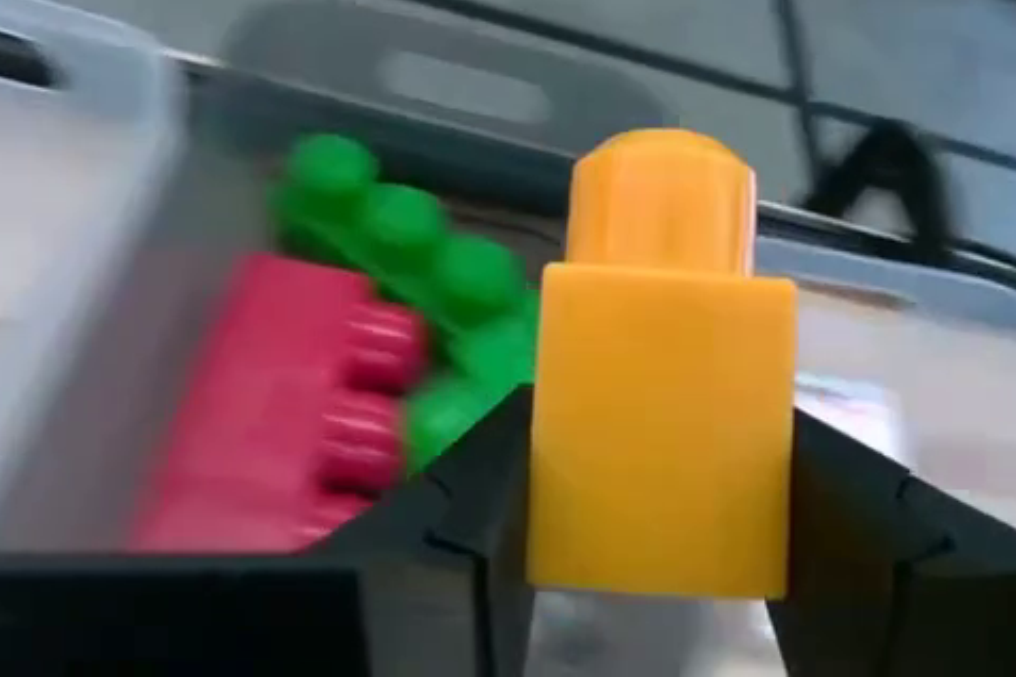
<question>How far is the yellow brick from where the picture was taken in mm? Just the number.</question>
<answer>85</answer>
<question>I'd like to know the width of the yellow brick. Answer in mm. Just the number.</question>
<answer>32</answer>
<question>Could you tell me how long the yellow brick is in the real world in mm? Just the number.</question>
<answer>62</answer>
